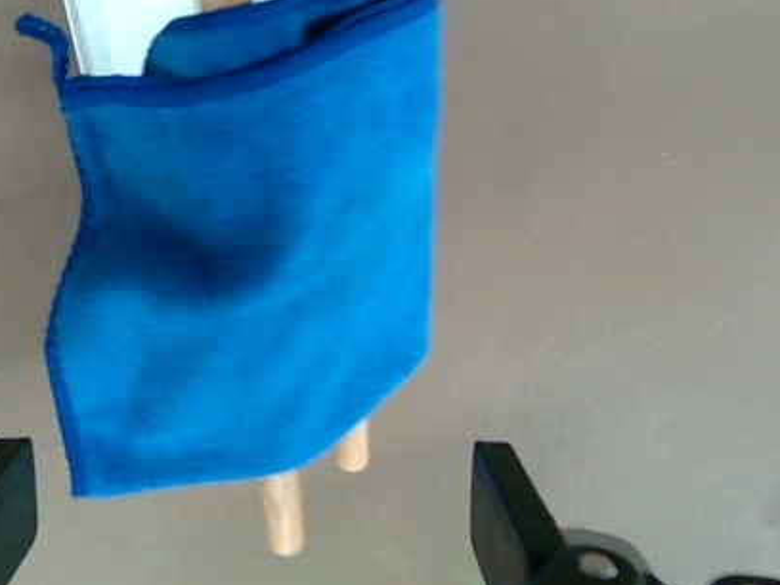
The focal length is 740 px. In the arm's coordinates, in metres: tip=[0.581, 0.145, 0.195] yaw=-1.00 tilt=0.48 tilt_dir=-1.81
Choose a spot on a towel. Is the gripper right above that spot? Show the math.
Towel: pixel (241, 308)
Where the gripper would land: (197, 348)
Offset right in the picture ≈ 0.013 m
Offset up in the picture ≈ 0.014 m
Picture right, in the arm's axes = (cos(yaw), sin(yaw)) = (cos(-1.00), sin(-1.00)) = (0.540, -0.841)
Picture up, in the arm's axes = (-sin(yaw), cos(yaw)) = (0.841, 0.540)
Move = offset right · picture right + offset up · picture up = 0.013 · (0.540, -0.841) + 0.014 · (0.841, 0.540) = (0.019, -0.003) m
Target = tip + move = (0.581, 0.145) + (0.019, -0.003) = (0.600, 0.142) m
Distance to move = √(0.019² + (-0.003)²) = 0.019 m
Lined up (within 0.02 m)? 0.019 < 0.02, so yes
